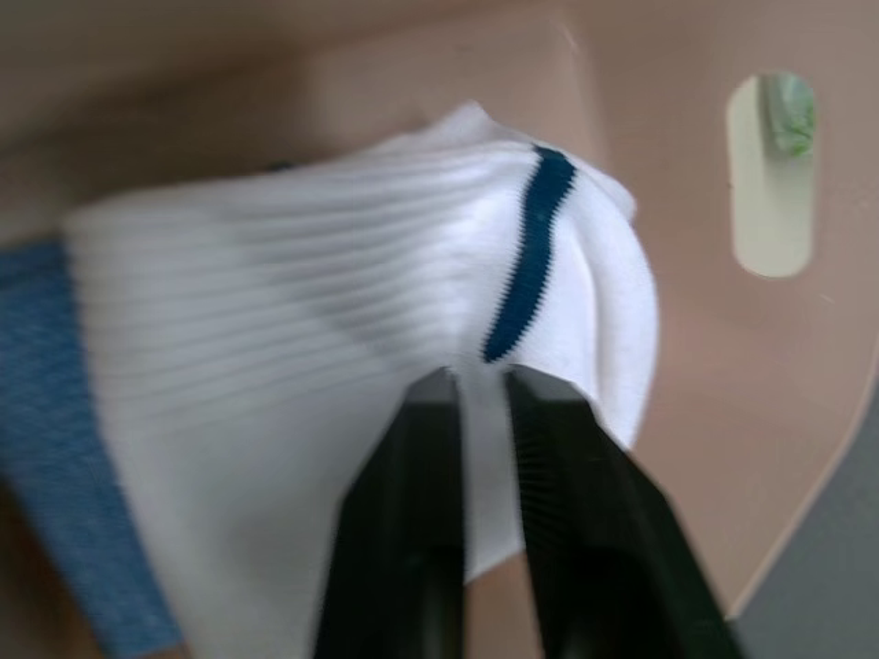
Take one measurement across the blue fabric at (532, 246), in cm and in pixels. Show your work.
True size ≈ 4.4 cm
Edge pixels: (504, 355), (558, 151)
Apparent size = sqrt((558 - 504)^2 + (355 - 151)^2) = 211 px
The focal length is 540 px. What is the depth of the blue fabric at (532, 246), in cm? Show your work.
Depth = focal length * true size / apparent size = 540 * 4.4 / 211 = 11.3 cm
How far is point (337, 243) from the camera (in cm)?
8.8
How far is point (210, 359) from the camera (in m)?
0.085
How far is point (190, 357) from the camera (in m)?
0.084
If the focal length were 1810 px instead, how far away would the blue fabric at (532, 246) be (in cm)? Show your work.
Depth = focal length * true size / apparent size = 1810 * 4.4 / 211 = 37.7 cm
